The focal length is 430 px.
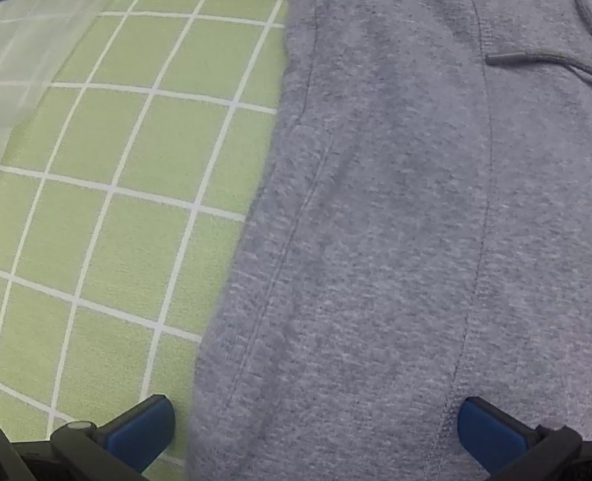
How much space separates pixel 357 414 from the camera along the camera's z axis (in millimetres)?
140

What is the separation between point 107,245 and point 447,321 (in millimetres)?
139

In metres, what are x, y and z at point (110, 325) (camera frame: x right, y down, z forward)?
(-0.076, 0.033, 0.162)

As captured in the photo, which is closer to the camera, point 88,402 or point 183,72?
point 88,402

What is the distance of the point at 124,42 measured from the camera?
198 mm

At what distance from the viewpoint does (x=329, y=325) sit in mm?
149

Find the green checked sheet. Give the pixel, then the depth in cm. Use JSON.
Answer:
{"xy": [97, 178], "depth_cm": 17.9}

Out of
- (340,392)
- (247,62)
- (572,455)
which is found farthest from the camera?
(247,62)

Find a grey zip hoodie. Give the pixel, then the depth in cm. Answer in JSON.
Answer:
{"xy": [432, 165], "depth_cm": 16.3}

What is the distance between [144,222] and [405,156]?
4.27 inches

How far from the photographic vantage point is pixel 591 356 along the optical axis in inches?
5.58

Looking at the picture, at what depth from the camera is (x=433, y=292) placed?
15.0 cm

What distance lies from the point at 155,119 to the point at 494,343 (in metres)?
0.170

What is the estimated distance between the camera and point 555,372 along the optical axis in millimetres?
141

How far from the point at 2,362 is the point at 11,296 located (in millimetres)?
31

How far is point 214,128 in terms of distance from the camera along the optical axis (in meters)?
0.182

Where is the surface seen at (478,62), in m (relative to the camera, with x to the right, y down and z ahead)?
(0.083, -0.086, 0.178)

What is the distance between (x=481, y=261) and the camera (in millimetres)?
152
